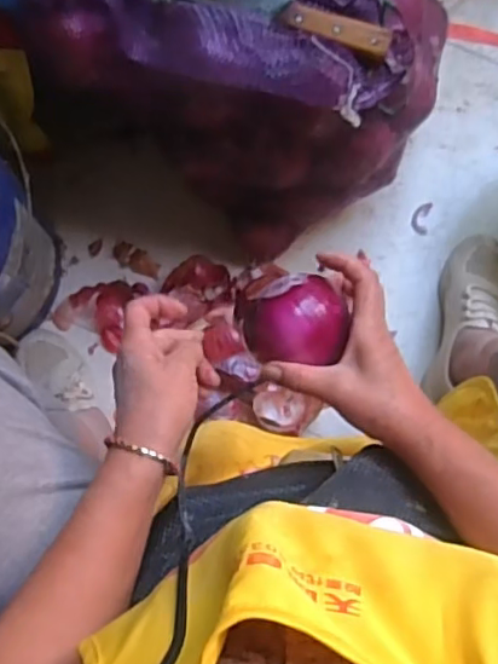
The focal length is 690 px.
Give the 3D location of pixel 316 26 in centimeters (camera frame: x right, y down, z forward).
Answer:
(6.7, -30.5, 69.5)

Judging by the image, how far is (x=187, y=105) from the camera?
0.715 metres

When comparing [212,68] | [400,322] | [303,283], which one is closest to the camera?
[303,283]

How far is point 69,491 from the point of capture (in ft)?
1.724

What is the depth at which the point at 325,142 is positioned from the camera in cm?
74.2

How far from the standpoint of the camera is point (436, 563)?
1.104 ft

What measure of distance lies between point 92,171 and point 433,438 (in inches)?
27.77

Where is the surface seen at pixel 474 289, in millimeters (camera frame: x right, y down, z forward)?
(289, -55, 898)

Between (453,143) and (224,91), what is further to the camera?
(453,143)

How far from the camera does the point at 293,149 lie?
76.7cm

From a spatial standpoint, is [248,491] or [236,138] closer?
[248,491]

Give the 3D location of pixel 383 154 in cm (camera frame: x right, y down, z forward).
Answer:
(15.6, -20.6, 80.9)

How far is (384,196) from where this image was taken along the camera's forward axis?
981 mm

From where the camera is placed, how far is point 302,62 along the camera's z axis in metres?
0.669

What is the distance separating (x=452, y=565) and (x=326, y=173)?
555mm

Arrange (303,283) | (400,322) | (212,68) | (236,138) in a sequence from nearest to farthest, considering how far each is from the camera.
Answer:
(303,283) → (212,68) → (236,138) → (400,322)

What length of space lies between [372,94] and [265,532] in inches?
19.67

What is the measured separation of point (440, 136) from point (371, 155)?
0.263 m

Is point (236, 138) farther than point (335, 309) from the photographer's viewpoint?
Yes

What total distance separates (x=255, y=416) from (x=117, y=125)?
1.499ft

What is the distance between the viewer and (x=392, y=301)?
96.2 centimetres

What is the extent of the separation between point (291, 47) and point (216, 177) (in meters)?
0.208

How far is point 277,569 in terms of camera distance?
0.307 metres
